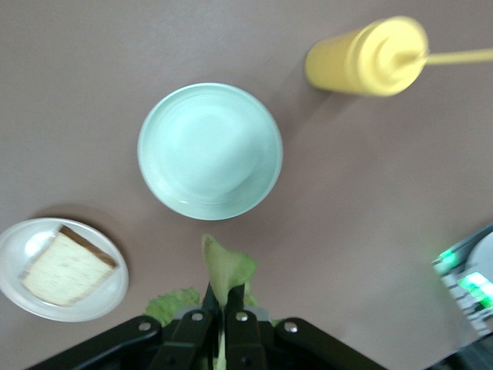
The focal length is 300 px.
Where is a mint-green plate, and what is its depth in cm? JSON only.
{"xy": [211, 144], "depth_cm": 43.5}
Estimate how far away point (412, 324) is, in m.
0.62
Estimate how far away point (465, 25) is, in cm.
41.0
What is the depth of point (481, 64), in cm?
43.2
